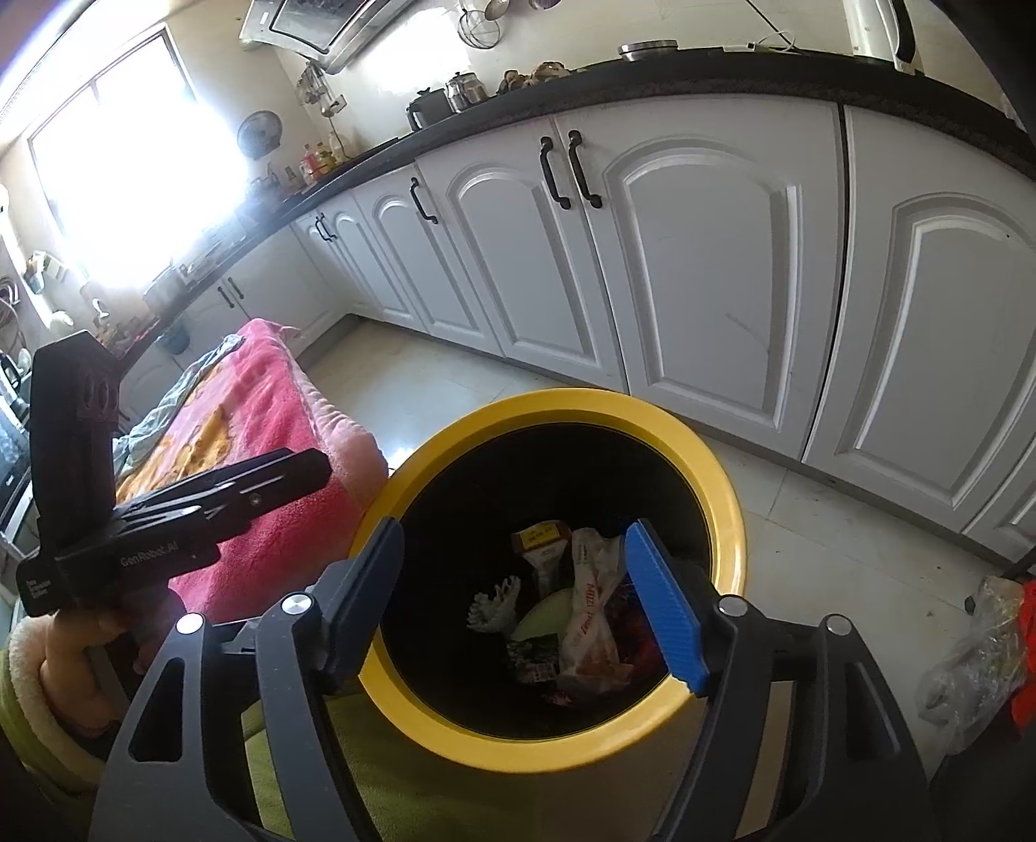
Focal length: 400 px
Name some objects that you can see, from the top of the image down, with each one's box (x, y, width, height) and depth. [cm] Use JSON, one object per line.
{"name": "metal pot", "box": [445, 73, 44, 40], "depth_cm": 79.4}
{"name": "metal pot", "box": [407, 89, 46, 42], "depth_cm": 104.5}
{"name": "white kitchen cabinet", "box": [556, 97, 290, 362], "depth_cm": 41.9}
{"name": "white kitchen cabinet", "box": [418, 119, 208, 272], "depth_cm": 73.9}
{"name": "white kitchen cabinet", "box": [353, 166, 148, 188], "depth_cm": 92.9}
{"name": "white kitchen cabinet", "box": [320, 193, 106, 138], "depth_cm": 115.2}
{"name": "white kitchen cabinet", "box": [293, 212, 83, 106], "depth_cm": 145.1}
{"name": "white kitchen cabinet", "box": [221, 229, 124, 125], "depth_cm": 157.6}
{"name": "white kitchen cabinet", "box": [175, 280, 74, 88], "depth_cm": 140.3}
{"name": "pink towel", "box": [135, 320, 253, 302], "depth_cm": 41.1}
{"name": "yellow-rimmed black trash bin", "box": [354, 389, 392, 384], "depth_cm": 32.4}
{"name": "crumpled plastic wrapper", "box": [556, 529, 78, 169], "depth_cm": 29.7}

